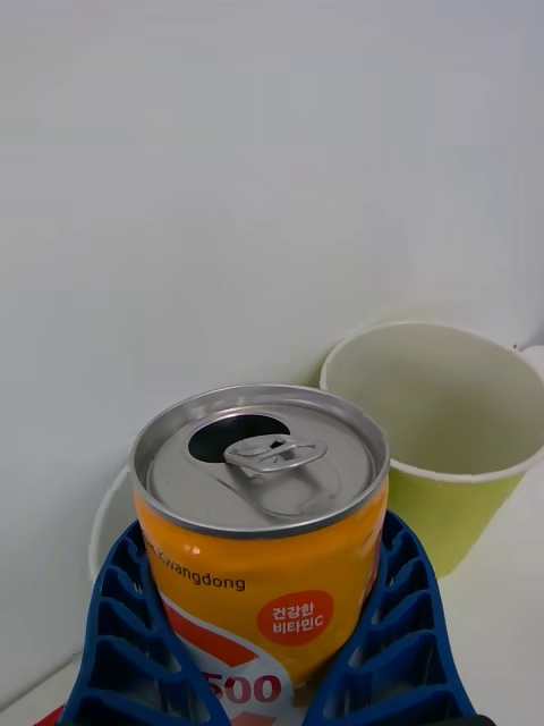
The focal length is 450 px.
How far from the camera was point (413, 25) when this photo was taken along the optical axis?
338 millimetres

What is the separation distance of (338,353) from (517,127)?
309 millimetres

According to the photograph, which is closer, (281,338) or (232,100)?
(232,100)

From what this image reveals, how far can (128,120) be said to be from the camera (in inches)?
10.22

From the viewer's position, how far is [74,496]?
0.357 m

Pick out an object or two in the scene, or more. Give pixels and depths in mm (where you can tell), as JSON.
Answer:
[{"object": "light green bin", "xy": [448, 441], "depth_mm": 510}, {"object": "can", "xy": [262, 515]}]

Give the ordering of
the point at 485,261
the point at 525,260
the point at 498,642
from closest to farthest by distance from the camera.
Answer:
the point at 498,642, the point at 485,261, the point at 525,260

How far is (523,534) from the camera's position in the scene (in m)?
0.532

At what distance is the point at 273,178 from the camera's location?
0.329 meters

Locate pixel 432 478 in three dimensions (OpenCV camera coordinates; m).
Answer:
(0.122, 0.085, 0.335)

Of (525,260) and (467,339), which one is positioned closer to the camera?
(467,339)

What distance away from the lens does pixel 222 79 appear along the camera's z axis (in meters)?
0.280

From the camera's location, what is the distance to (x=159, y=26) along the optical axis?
24.7 centimetres

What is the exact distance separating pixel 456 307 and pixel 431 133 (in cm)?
22.9

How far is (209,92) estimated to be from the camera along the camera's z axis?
0.279m

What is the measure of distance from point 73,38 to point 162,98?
0.175ft

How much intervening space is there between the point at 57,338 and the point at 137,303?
58 millimetres

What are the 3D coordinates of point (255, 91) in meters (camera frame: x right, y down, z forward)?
(-0.010, -0.182, 0.294)
